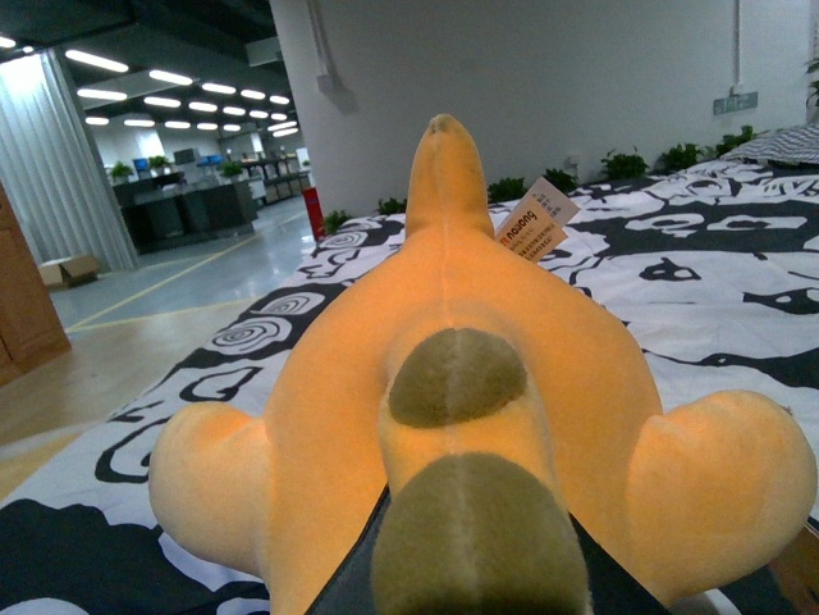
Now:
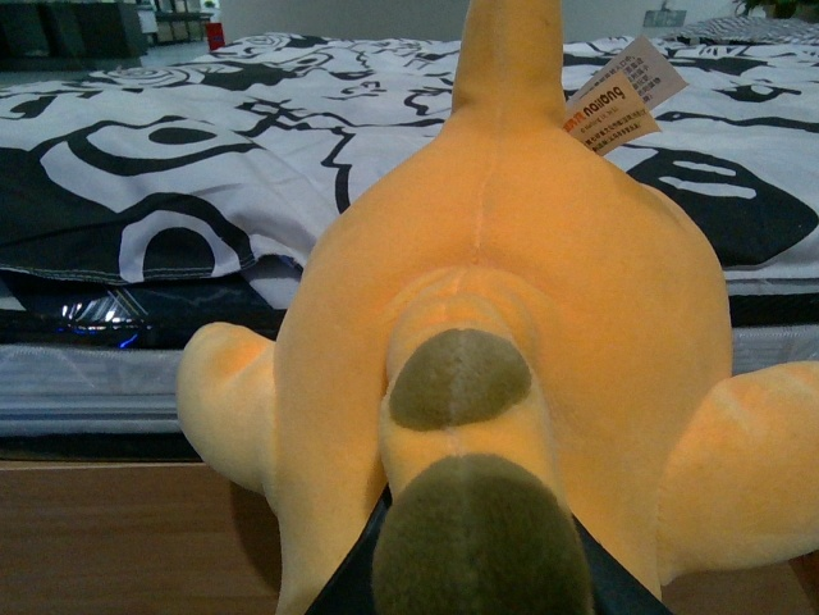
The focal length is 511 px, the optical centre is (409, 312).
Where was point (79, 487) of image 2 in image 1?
out of view
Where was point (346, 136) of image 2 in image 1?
hidden
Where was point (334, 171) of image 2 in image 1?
hidden
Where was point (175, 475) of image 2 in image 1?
out of view
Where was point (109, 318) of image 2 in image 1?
out of view
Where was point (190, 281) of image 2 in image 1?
out of view
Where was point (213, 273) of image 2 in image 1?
out of view
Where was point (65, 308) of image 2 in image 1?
out of view
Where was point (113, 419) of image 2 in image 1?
out of view
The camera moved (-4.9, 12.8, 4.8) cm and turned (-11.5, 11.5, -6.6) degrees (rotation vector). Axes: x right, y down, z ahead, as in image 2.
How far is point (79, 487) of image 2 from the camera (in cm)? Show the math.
Same point in image 1: out of view, so can't triangulate
Depth by eye ≈ 26.6 cm
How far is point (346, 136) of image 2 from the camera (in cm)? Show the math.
Same point in image 1: hidden, so can't triangulate
Depth by eye ≈ 32.1 cm
